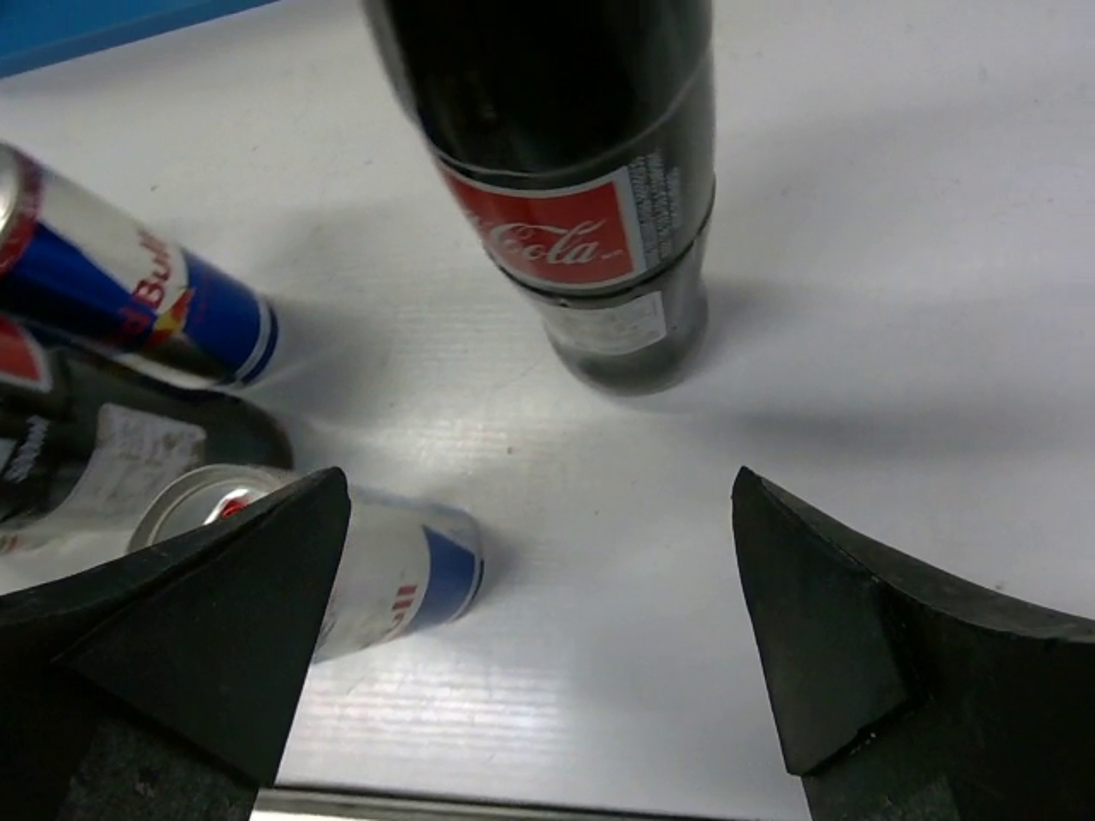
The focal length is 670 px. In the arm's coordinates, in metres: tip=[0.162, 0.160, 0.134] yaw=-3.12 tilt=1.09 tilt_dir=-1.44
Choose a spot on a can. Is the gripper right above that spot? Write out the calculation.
Can: pixel (86, 272)
Going straight down, the gripper lands at: (616, 516)
Error right in the image ~ -0.157 m
Error up in the image ~ 0.074 m
Image right, in the arm's axes = (cos(yaw), sin(yaw)) = (cos(-3.12), sin(-3.12)) = (-1.000, -0.022)
Image up, in the arm's axes = (-sin(yaw), cos(yaw)) = (0.022, -1.000)
Move = error right * image right + error up * image up = -0.157 * (-1.000, -0.022) + 0.074 * (0.022, -1.000) = (0.159, -0.071) m
New position = tip + move = (0.162, 0.160) + (0.159, -0.071) = (0.321, 0.089) m
Distance to move = sqrt(0.159**2 + (-0.071)**2) = 0.174 m
Lined up (within 0.02 m)? 0.174 >= 0.02, so no
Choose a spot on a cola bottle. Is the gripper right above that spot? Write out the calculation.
Cola bottle: pixel (565, 115)
Going straight down, the gripper lands at: (616, 516)
Error right in the image ~ 0.018 m, after correcting for the viewing angle (in raw pixels, the point is left of the landing spot)
Error up in the image ~ 0.055 m
Image right, in the arm's axes = (cos(yaw), sin(yaw)) = (cos(-3.12), sin(-3.12)) = (-1.000, -0.022)
Image up, in the arm's axes = (-sin(yaw), cos(yaw)) = (0.022, -1.000)
Move = error right * image right + error up * image up = 0.018 * (-1.000, -0.022) + 0.055 * (0.022, -1.000) = (-0.017, -0.055) m
New position = tip + move = (0.162, 0.160) + (-0.017, -0.055) = (0.145, 0.105) m
Distance to move = sqrt((-0.017)**2 + (-0.055)**2) = 0.058 m
Lined up (within 0.02 m)? 0.058 >= 0.02, so no
